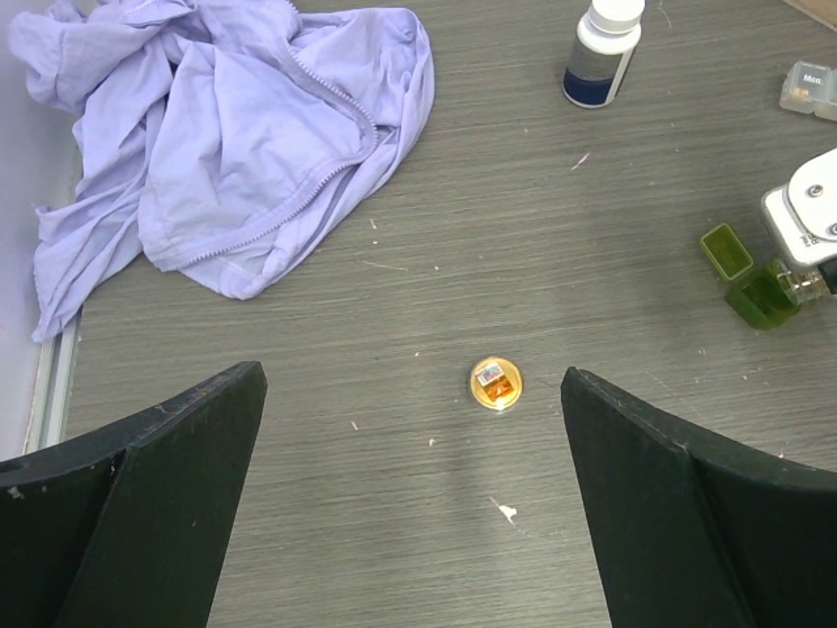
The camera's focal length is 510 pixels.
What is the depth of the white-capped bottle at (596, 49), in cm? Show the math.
True size ≈ 4.7 cm
Opposite edges: (573, 43), (630, 58)
Size in pixels = sqrt((630 - 573)^2 + (58 - 43)^2) = 59 px
Distance from the camera = focal length * true size / size in pixels = 510 * 4.7 / 59 = 40.6 cm
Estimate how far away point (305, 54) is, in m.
0.414
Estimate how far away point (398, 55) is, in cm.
45.5
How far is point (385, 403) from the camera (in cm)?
37.4
